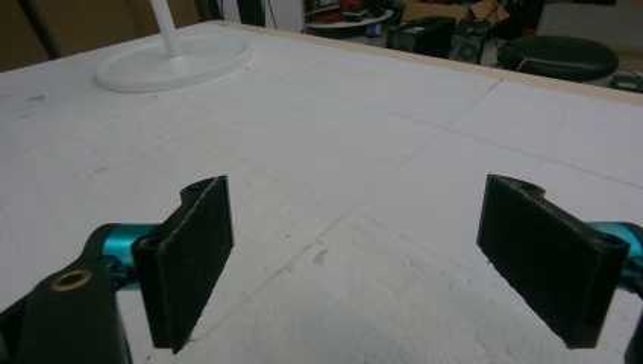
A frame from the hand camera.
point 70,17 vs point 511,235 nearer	point 511,235
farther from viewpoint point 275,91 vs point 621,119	point 275,91
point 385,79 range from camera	36.6 cm
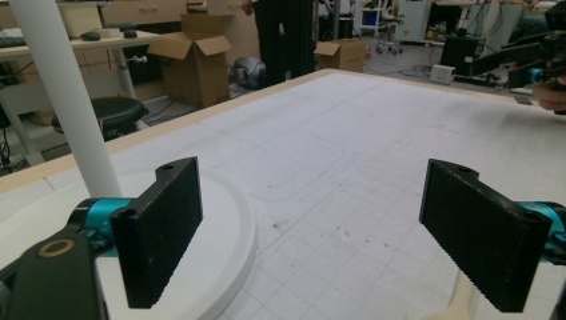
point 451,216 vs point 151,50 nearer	point 451,216
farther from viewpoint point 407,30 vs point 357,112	point 407,30
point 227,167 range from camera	32.8 cm
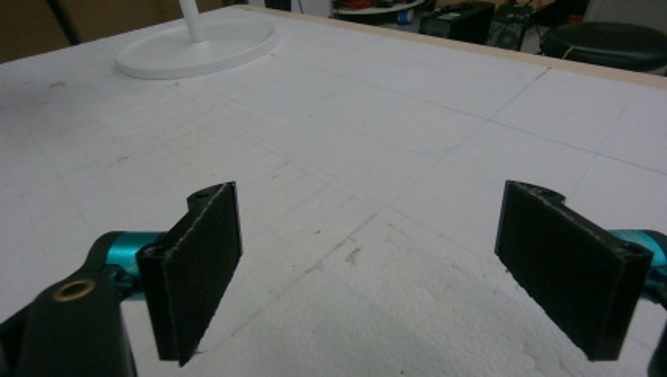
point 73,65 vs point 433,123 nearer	point 433,123
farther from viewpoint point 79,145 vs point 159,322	point 79,145
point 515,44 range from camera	146.3 cm
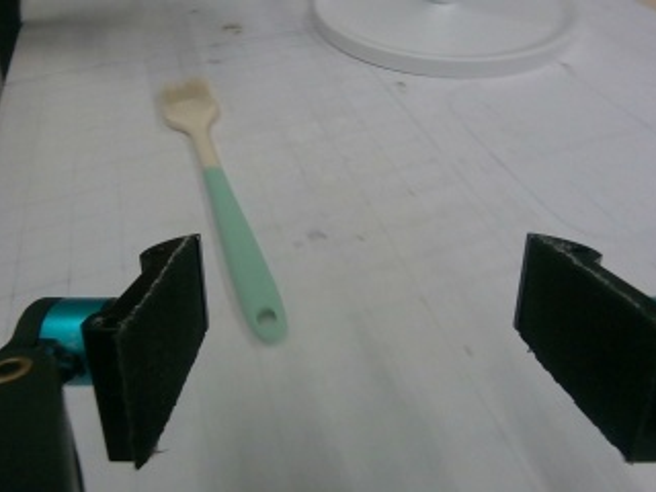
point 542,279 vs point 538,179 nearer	point 542,279
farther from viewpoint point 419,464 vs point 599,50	point 599,50
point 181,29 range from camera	36.4 cm
